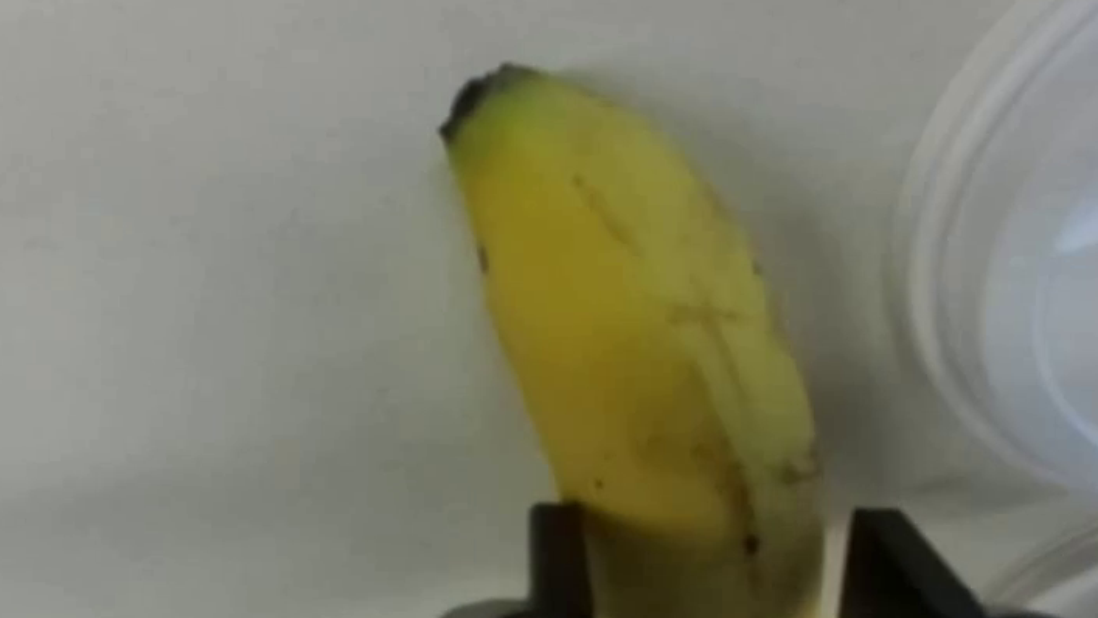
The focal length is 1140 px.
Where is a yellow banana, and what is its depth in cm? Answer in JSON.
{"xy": [646, 337], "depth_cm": 14.5}
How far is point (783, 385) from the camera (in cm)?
15.2
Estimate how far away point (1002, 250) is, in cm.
14.6
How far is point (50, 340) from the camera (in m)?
0.185
